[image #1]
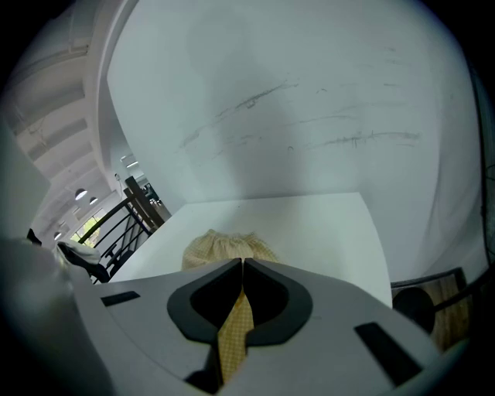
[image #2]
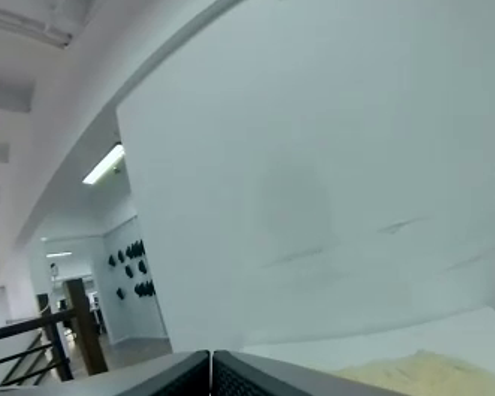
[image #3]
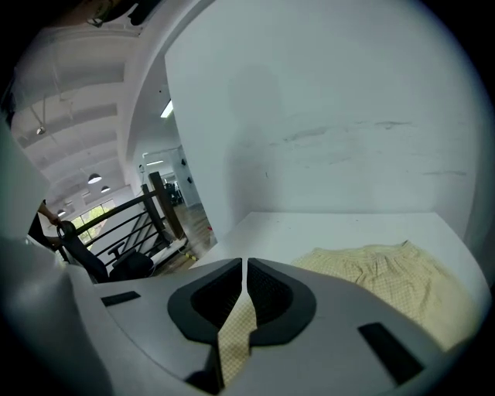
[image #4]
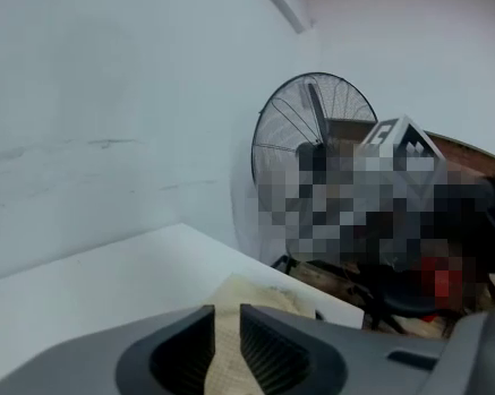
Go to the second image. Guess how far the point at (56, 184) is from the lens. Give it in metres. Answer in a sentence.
The range from the camera to the point at (56, 184) is 1.707 metres.
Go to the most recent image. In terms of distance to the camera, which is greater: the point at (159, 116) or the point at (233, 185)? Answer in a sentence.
Looking at the point at (159, 116) and the point at (233, 185), the one further back is the point at (233, 185).
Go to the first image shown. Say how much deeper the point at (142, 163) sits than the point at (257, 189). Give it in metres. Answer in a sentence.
The point at (142, 163) is more remote from the camera than the point at (257, 189) by 0.302 metres.
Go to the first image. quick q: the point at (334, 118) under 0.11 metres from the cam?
nope
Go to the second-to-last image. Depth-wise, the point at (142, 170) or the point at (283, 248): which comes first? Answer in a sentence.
In the depth comparison of the point at (142, 170) and the point at (283, 248), the closer one is the point at (283, 248).
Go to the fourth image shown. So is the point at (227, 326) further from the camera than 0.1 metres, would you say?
yep
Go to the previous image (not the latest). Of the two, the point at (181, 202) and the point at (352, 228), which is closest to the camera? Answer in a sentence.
In the comparison between the point at (181, 202) and the point at (352, 228), the closer to the camera is the point at (352, 228).
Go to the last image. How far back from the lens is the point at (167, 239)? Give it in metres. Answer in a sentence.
Seen from the camera, the point at (167, 239) lies at a depth of 0.464 metres.
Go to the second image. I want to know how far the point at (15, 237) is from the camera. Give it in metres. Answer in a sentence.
The z-distance from the camera to the point at (15, 237) is 2.388 metres.
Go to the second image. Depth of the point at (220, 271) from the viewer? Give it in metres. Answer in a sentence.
The camera is separated from the point at (220, 271) by 0.802 metres.
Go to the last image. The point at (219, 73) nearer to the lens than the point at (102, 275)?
nope
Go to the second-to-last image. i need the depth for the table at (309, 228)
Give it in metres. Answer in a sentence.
From the look of it, the table at (309, 228) is 0.351 metres from the camera.
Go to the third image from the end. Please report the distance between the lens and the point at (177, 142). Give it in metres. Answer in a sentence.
The estimated depth of the point at (177, 142) from the camera is 0.956 metres.
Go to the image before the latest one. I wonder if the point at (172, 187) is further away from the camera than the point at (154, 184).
yep
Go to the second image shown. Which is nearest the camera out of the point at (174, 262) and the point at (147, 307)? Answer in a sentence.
Out of the point at (174, 262) and the point at (147, 307), closest to the camera is the point at (174, 262).
